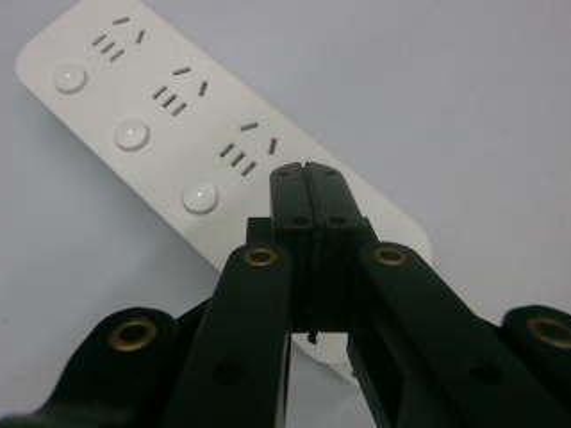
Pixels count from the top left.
Say how much deeper the point at (56, 123) sits than the point at (106, 131).
(1) 2 centimeters (2) 3 centimeters
Answer:
2
need distance the point at (56, 123) to the point at (56, 207)
(1) 5 centimeters (2) 10 centimeters
Answer:
1
Report the depth value at the point at (56, 207).
(1) 10 centimeters (2) 19 centimeters
Answer:
2
Order the point at (232, 115) and the point at (439, 396) by distance to the camera: which is closest?
(1) the point at (439, 396) (2) the point at (232, 115)
Answer:
1
What's the depth of the point at (491, 318) in this frame?
(1) 25 centimeters (2) 18 centimeters
Answer:
2
How much distance lies between the point at (439, 396) and the point at (232, 115), point to point?
(1) 48 centimeters (2) 32 centimeters (3) 22 centimeters (4) 14 centimeters
Answer:
4
What is the direct line distance between the point at (106, 131) and the point at (491, 318)?
(1) 6 centimeters (2) 33 centimeters (3) 19 centimeters (4) 11 centimeters
Answer:
3
In this picture, how far from the camera is the point at (66, 148)?
(1) 29 centimeters (2) 14 centimeters (3) 20 centimeters (4) 9 centimeters
Answer:
3
